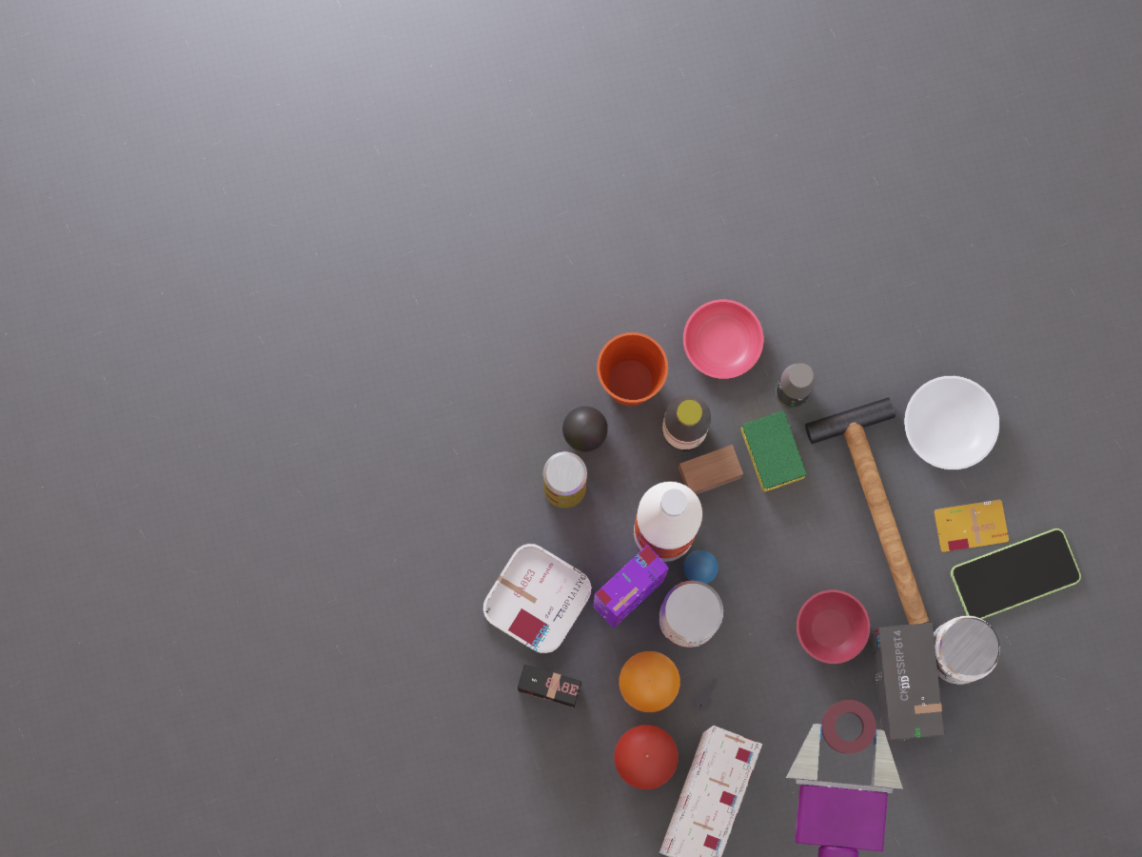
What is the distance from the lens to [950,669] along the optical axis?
10.404ft

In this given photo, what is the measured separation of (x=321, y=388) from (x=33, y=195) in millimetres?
445

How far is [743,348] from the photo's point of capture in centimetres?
331.9

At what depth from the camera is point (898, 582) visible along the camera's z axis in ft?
10.687

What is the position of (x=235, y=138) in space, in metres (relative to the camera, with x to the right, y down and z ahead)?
(-0.429, -0.370, 3.362)

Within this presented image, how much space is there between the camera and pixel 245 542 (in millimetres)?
3284

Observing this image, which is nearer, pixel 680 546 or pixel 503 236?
pixel 680 546

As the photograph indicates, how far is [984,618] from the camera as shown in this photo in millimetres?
3273

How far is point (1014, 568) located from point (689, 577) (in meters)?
0.407

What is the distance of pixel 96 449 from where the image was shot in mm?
3301

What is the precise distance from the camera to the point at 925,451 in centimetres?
328.9

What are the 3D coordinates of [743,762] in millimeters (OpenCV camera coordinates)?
(198, 383, 3023)

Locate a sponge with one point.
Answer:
(773, 451)

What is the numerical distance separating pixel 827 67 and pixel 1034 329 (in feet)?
1.407

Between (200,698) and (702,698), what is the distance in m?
0.621

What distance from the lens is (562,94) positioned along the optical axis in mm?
3372
